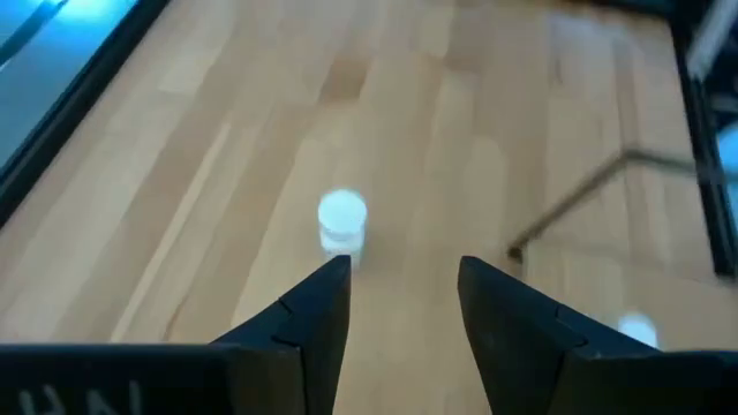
how far in front of the tool tip is the small white bottle located at column 341, row 208, along the approach
Give it in metres.

around 0.188m

How far is the small white bottle located at column 341, row 208 laterally from where the fingertips are (metres)?

left by 0.035m

